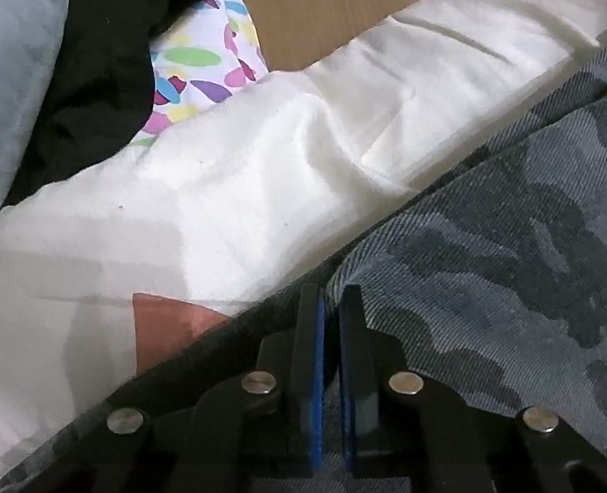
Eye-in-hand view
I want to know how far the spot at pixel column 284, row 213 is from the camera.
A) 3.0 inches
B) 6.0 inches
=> B) 6.0 inches
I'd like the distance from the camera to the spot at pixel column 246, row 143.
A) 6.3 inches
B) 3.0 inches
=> A) 6.3 inches
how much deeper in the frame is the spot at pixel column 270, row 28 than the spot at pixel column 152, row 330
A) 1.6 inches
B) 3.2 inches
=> B) 3.2 inches
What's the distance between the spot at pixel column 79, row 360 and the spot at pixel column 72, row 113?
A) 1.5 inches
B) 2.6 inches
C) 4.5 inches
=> C) 4.5 inches
